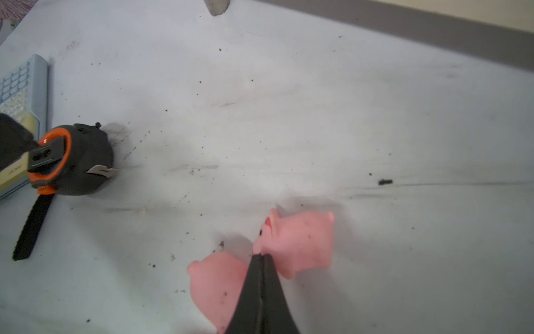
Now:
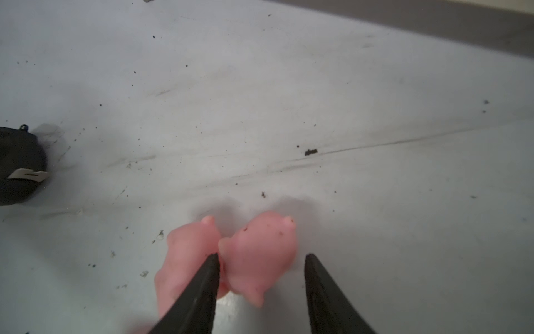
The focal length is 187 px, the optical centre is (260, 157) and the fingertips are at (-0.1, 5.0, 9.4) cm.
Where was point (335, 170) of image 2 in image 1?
[412, 204]
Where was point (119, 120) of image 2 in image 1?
[183, 127]
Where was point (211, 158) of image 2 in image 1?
[276, 175]
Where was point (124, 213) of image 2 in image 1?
[185, 218]
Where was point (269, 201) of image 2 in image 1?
[337, 228]
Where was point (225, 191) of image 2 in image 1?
[290, 211]
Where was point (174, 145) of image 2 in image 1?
[237, 157]
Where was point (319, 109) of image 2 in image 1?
[394, 138]
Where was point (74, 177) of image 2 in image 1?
[138, 176]
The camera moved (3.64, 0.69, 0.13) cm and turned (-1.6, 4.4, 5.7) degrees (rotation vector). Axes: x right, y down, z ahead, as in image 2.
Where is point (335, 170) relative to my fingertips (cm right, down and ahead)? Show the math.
Match in image 1: (412, 204)
Lens distortion: small
Corrected for the turn = (412, 204) rotated by (1.6, -4.4, -5.7) degrees = (392, 182)
Shift in x = 392 - 335 = 57 px
Pixels from centre = 392 - 260 = 132 px
Depth = (focal length * move right - pixels from centre * move ahead) / shift = (187 * 3.64 - 132 * 0.13) / 57 = (680.68 - 17.16) / 57 = 663.52 / 57 = 11.6 cm
Right of the camera = (x - centre x) * depth / focal length = (335 - 260) * 11.6 / 187 = 4.7 cm
Down from the camera = (y - centre y) * depth / focal length = (170 - 157) * 11.6 / 187 = 0.8 cm
Offset = (right, down, depth) - fingertips = (4.7, 0.8, 11.6) - (-0.1, 5.0, 9.4) = (4.8, -4.2, 2.2) cm
Would closing now pinch that exact spot? no
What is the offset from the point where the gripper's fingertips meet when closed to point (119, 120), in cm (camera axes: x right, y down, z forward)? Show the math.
Match in image 1: (183, 127)
Lens distortion: small
Corrected for the turn = (183, 127) rotated by (1.6, -4.4, -5.7) degrees = (162, 129)
Shift in x = 162 - 119 = 43 px
Pixels from centre = 162 - 260 = -98 px
Depth = (focal length * move right - pixels from centre * move ahead) / shift = (187 * 3.64 - (-98) * 0.13) / 43 = (680.68 - (-12.74)) / 43 = 693.42 / 43 = 16.1 cm
Right of the camera ~ -12.1 cm
Down from the camera ~ -2.9 cm
Offset = (right, down, depth) - fingertips = (-12.1, -2.9, 16.1) - (-0.1, 5.0, 9.4) = (-12.0, -7.9, 6.7) cm
Would closing now pinch that exact spot? no
